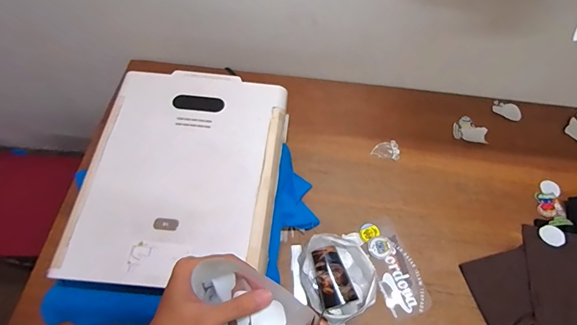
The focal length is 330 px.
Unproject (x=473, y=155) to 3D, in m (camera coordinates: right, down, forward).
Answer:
(0.547, -0.019, 0.960)

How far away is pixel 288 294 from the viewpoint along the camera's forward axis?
31.4cm

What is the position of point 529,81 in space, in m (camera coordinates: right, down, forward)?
(0.750, -0.253, 1.012)

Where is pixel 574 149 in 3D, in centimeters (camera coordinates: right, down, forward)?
(87.9, -3.9, 98.2)

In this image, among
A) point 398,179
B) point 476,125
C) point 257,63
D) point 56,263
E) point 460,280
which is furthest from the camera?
point 257,63

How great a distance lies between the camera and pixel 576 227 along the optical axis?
82.6cm

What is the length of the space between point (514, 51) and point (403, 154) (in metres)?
0.45

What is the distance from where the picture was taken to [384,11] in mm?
977

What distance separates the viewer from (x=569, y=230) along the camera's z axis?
83.1 cm

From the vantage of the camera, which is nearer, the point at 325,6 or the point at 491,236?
the point at 491,236

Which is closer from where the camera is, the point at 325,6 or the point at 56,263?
the point at 56,263

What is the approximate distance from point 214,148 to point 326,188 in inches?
12.81

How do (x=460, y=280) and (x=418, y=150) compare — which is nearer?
(x=460, y=280)

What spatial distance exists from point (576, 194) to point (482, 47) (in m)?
0.50

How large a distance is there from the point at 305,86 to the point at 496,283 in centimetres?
78.6

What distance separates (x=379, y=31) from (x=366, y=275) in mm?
716

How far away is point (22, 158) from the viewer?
4.173 feet

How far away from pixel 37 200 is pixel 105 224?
2.539 feet

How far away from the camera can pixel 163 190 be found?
716 millimetres

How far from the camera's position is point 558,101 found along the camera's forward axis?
1.05 m

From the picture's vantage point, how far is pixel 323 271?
29.67 inches

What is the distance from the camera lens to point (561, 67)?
96.1 centimetres

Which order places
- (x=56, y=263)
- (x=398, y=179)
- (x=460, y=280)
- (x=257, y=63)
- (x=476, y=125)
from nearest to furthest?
(x=56, y=263) < (x=460, y=280) < (x=398, y=179) < (x=476, y=125) < (x=257, y=63)
